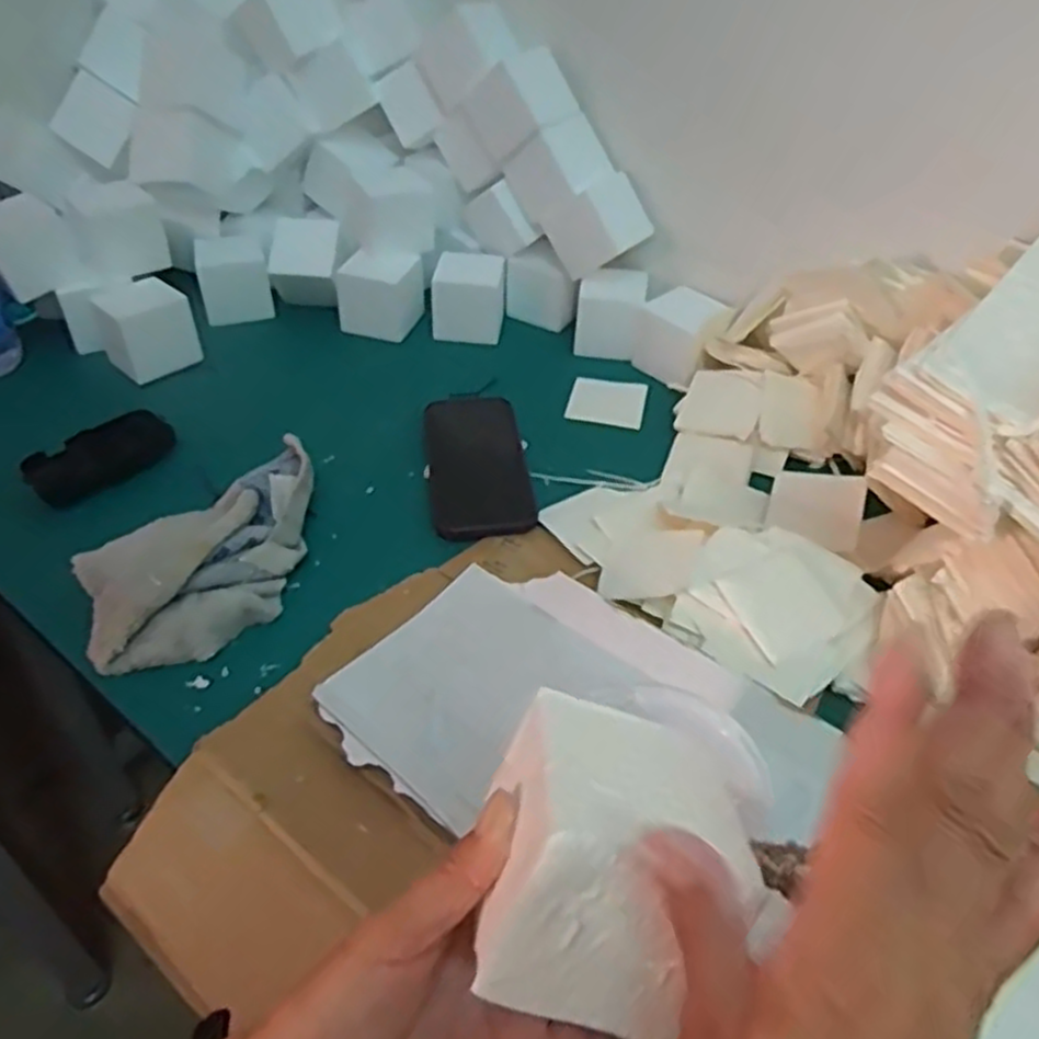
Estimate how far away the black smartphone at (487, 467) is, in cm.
68.1
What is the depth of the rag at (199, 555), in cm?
57.4
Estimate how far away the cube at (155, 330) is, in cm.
77.7
